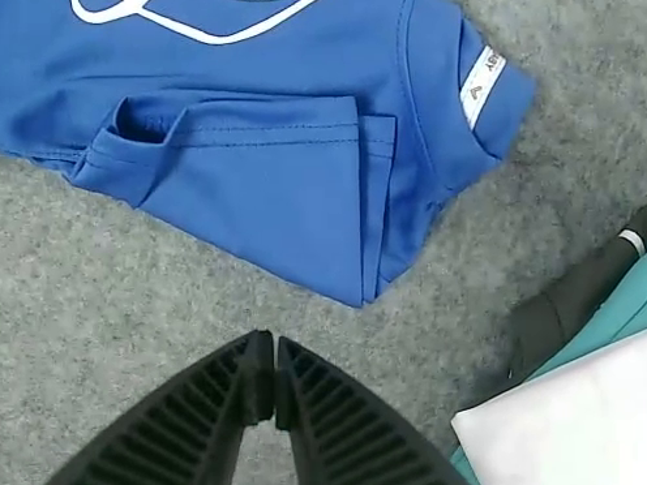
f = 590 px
farther from viewpoint pixel column 372, row 303 vs the small white neck tag at column 480, row 82: Pixel column 372, row 303
pixel column 338, row 163 distance from lens: 242mm
camera-to-pixel column 174, row 398 distance: 107mm
